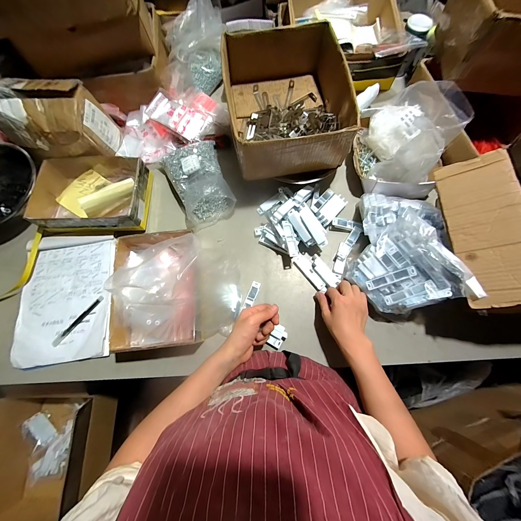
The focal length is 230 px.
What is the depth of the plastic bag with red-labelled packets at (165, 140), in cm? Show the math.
Opposite edges: (116, 154), (227, 106)
True size parallel to the image plane ~ 34.7 cm
Size in pixels = sqrt((227 - 116)**2 + (154 - 106)**2) = 121 px
Distance from the camera = focal length * true size / size in pixels = 230 * 34.7 / 121 = 66.0 cm
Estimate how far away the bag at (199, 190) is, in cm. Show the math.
Opposite edges: (183, 146), (213, 224)
True size parallel to the image plane ~ 21.7 cm
Size in pixels = sqrt((213 - 183)**2 + (224 - 146)**2) = 84 px
Distance from the camera = focal length * true size / size in pixels = 230 * 21.7 / 84 = 59.4 cm
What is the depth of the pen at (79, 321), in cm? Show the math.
Opposite edges: (53, 345), (103, 296)
True size parallel to the image plane ~ 16.1 cm
Size in pixels = sqrt((103 - 53)**2 + (345 - 296)**2) = 70 px
Distance from the camera = focal length * true size / size in pixels = 230 * 16.1 / 70 = 52.9 cm
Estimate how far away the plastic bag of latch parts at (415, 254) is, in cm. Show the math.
Opposite edges: (344, 278), (477, 279)
True size parallel to the image plane ~ 28.2 cm
Size in pixels = sqrt((477 - 344)**2 + (279 - 278)**2) = 133 px
Distance from the camera = focal length * true size / size in pixels = 230 * 28.2 / 133 = 48.8 cm
